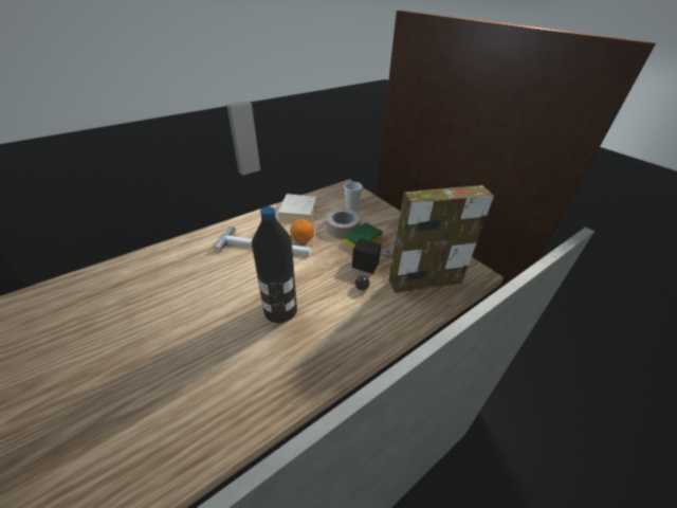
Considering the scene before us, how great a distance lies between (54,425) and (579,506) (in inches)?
69.03

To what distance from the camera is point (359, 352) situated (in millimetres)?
796

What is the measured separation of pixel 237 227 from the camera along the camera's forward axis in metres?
1.170

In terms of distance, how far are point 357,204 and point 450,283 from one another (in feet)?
1.529

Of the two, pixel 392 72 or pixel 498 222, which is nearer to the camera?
pixel 498 222

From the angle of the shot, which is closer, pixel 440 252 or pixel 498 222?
pixel 440 252

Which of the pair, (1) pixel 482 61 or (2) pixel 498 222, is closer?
(1) pixel 482 61

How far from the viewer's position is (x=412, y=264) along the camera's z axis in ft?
2.905

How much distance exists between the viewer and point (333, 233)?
112.8 cm

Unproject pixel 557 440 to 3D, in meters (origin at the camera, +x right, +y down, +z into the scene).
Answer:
(0.976, 0.830, 1.493)

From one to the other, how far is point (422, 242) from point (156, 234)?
2.355m

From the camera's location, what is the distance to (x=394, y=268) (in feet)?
3.037

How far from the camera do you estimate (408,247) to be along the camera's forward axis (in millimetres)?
844

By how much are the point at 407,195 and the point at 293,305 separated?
1.274 feet

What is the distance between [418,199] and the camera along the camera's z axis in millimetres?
770

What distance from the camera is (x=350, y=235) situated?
3.588 feet

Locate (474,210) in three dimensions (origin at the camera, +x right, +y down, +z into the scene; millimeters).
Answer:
(328, -106, 810)
